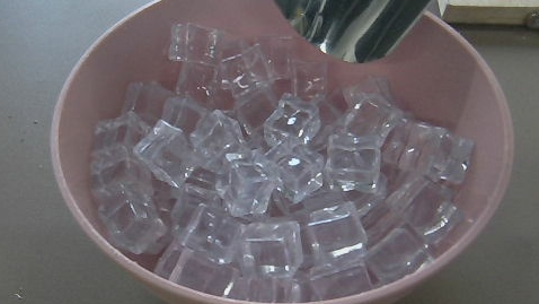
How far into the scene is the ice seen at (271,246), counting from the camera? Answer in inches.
Seen from the camera, the ice seen at (271,246) lies at a depth of 8.9in.
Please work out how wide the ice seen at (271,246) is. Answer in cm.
A grasp on the ice seen at (271,246) requires a jaw opening of about 2.6cm.
